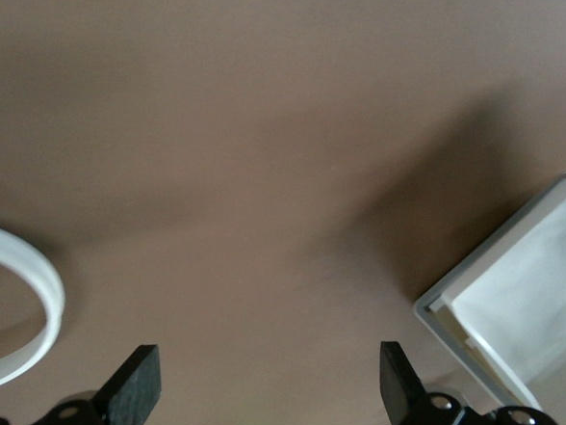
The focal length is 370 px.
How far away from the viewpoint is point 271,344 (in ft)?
1.481

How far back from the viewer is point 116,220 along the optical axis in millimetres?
313

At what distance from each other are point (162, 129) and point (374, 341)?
1.335ft

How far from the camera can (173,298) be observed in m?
0.370

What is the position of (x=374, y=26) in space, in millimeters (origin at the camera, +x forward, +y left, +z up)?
(306, -77, 155)

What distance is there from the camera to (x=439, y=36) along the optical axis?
32.9 cm

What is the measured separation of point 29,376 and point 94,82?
0.284 m

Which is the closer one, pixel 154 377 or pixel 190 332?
pixel 154 377

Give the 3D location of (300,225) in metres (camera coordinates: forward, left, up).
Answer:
(0.379, -0.018, -0.013)

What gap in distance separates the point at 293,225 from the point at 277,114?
11.4cm

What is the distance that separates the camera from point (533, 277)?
0.431 m

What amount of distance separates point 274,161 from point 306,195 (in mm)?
51

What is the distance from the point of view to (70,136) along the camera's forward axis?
0.271 metres

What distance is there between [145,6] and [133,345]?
0.308 metres

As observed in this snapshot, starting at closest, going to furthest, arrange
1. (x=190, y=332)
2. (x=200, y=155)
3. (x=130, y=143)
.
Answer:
(x=130, y=143) → (x=200, y=155) → (x=190, y=332)

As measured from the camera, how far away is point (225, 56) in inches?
11.00

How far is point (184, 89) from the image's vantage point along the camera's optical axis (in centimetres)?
28.1

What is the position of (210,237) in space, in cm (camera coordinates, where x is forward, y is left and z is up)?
(35.1, 6.8, -2.3)

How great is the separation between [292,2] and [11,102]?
206 millimetres

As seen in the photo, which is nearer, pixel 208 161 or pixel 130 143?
pixel 130 143

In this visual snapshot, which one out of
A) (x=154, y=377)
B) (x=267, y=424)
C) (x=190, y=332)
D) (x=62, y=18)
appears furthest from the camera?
(x=267, y=424)

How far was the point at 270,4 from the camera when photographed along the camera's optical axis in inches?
10.70

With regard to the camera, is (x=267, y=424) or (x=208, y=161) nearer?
(x=208, y=161)
